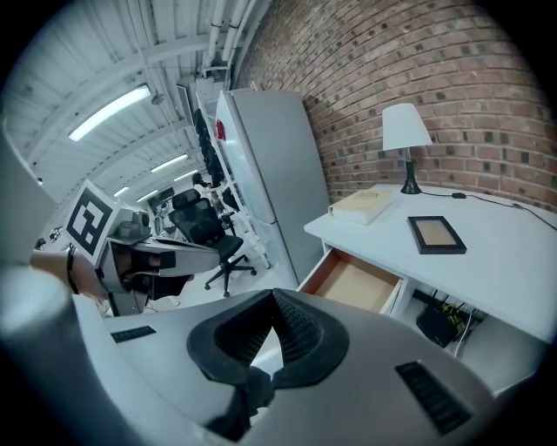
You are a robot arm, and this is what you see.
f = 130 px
### distance camera the surface at (x=368, y=216)
Tell me briefly.
That's 13.7 inches.

### Is the surface at (x=312, y=261) further away from the camera than the drawer at pixel (x=354, y=280)? Answer yes or no.
yes

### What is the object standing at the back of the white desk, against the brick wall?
A table lamp

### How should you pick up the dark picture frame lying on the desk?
Grip it gently by its edge

### What's the camera's distance to the surface at (x=384, y=181)? Tell me briefly.
I'd estimate 24.6 inches.

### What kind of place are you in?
You are in an indoor workspace with a brick wall, a white desk and bright ceiling lights.

### Along the optical axis, what's the offset from the surface at (x=355, y=226) to the surface at (x=295, y=283)? Tell me briefly.
It's 25.4 inches farther away.

